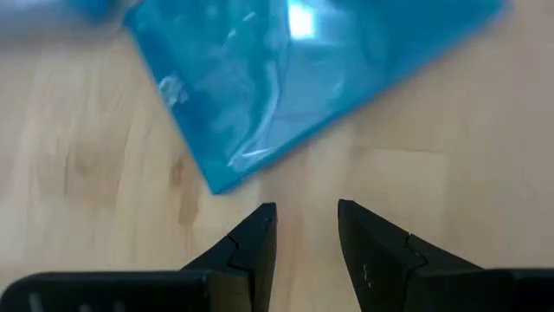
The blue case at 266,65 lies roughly 9.5 centimeters from the fingertips.
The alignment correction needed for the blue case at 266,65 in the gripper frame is 1.8 centimeters left and 5.1 centimeters up.
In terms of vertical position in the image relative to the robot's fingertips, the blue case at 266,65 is further up.
